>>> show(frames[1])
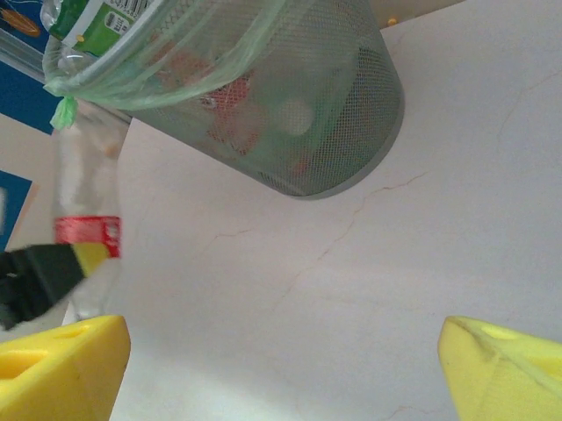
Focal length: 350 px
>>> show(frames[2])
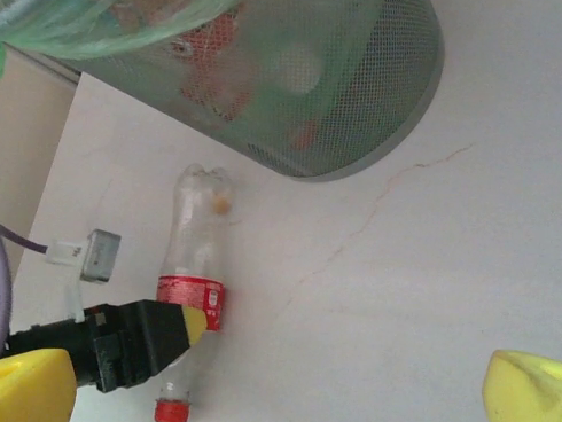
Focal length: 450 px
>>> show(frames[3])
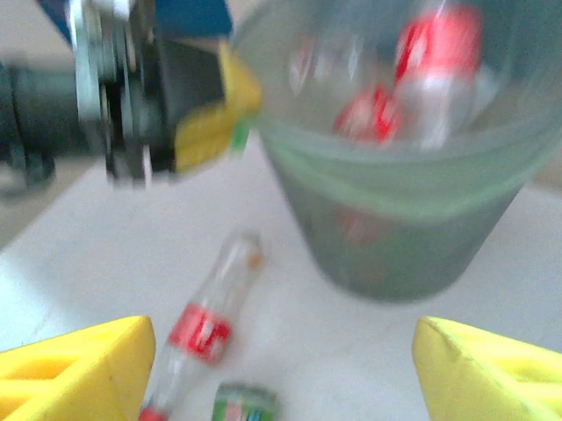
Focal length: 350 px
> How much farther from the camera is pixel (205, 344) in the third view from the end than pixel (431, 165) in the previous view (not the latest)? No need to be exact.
9 cm
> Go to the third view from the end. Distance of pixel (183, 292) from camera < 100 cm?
Yes
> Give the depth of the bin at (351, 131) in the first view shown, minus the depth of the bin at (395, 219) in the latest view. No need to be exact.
9 cm
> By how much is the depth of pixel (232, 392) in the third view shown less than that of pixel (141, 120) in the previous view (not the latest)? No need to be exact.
31 cm
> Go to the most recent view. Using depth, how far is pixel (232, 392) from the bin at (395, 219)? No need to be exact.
24 cm
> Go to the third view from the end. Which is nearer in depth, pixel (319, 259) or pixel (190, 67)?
Pixel (190, 67)
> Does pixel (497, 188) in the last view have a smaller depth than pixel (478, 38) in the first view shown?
Yes
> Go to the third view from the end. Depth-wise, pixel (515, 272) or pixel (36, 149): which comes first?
Pixel (515, 272)
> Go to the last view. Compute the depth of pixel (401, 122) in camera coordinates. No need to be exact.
29 cm
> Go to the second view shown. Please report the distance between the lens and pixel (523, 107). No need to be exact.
34 cm
